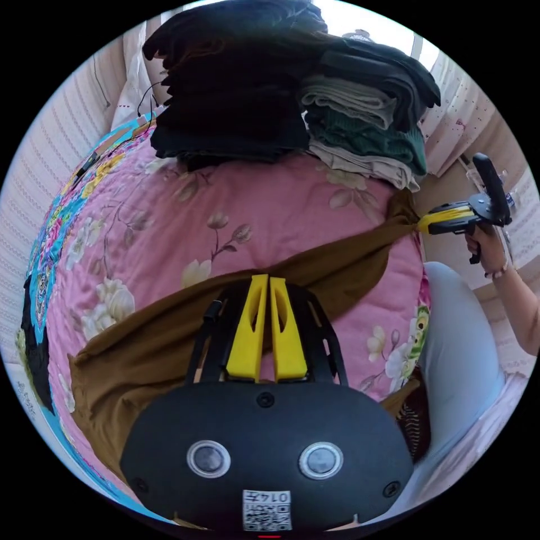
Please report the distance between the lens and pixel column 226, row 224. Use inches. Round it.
9

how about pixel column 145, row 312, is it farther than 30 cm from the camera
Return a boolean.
False

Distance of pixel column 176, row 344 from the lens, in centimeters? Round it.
17

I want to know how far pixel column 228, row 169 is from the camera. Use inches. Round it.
10

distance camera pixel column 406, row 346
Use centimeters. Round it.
18

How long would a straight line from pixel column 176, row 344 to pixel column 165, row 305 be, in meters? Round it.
0.05

